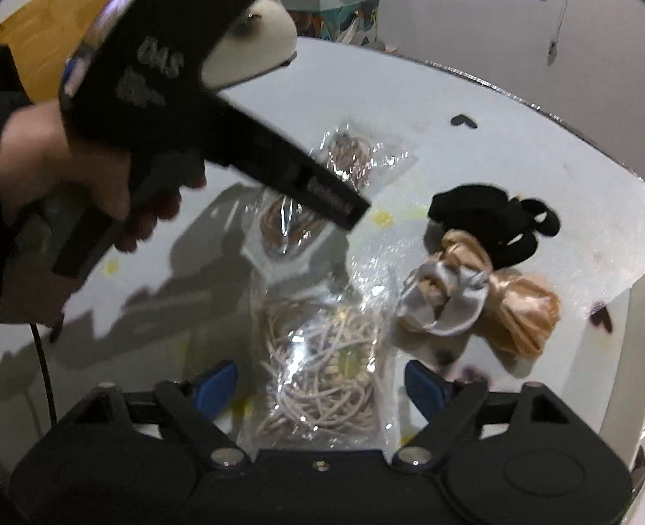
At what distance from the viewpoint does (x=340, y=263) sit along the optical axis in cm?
21.4

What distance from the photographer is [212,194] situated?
25.8cm

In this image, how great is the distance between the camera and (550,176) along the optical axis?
0.25 m

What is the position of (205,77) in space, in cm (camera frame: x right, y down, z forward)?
(-14.8, -23.9, 33.9)

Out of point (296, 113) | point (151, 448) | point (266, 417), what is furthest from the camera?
point (296, 113)

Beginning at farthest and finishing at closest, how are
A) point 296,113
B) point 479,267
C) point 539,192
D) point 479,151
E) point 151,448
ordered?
point 296,113
point 479,151
point 539,192
point 479,267
point 151,448

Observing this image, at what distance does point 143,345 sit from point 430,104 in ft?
1.18

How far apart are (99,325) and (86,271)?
0.360ft

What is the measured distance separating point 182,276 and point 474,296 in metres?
0.20

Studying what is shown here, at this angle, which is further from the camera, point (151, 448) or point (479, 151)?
point (479, 151)

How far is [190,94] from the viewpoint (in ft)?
0.30

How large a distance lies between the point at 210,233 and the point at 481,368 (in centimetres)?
21.5

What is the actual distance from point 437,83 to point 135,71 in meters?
0.37

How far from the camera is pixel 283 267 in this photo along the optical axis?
0.706ft

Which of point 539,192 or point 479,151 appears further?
point 479,151

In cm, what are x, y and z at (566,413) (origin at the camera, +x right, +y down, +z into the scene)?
(6.7, 4.0, 6.1)

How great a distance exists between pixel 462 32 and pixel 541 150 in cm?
77.6

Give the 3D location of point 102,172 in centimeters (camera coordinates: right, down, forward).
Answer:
(-7.8, -3.4, 9.0)

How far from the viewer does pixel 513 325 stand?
6.03 inches

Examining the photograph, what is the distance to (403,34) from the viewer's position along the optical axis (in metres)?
0.85

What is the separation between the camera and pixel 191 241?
0.23 meters

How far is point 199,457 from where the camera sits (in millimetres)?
52

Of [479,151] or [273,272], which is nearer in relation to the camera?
[273,272]
